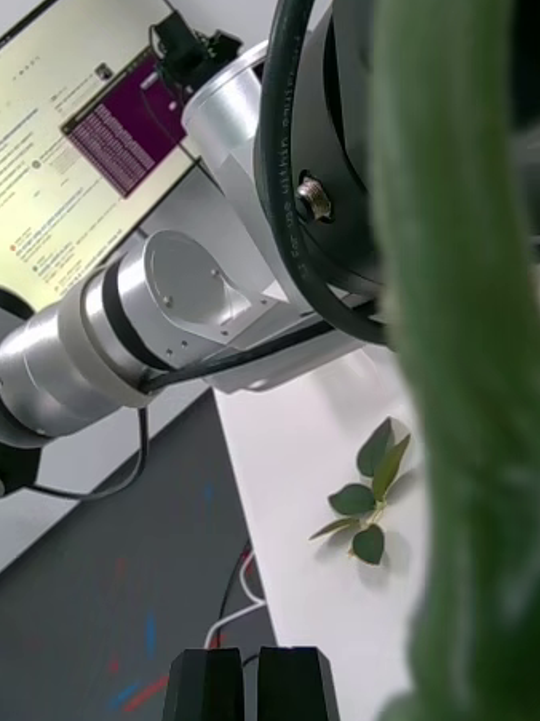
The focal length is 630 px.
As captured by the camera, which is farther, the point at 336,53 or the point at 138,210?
the point at 138,210

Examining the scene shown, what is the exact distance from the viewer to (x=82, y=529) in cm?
268.0

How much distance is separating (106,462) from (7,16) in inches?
69.20

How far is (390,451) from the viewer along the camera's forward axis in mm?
534

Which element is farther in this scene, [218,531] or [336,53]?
[218,531]

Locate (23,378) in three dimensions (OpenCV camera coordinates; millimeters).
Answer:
(-132, 9, 330)

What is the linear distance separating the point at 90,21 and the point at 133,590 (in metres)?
1.838

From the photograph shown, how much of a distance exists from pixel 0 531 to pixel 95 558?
61.4 cm

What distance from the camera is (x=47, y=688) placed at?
2062 mm

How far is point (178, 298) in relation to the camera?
0.950 feet

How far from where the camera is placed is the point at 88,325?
0.302 metres

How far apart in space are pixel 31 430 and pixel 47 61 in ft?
5.955

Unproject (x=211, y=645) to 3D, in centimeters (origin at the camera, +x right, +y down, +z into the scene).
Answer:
(-15.8, 77.1, 169.6)

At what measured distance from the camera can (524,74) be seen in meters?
0.082

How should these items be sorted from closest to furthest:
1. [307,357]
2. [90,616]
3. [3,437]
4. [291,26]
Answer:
[291,26]
[307,357]
[3,437]
[90,616]

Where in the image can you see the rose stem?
(480, 370)

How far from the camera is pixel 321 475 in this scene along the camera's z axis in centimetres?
61.5

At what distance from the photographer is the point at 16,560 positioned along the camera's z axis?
9.506 ft
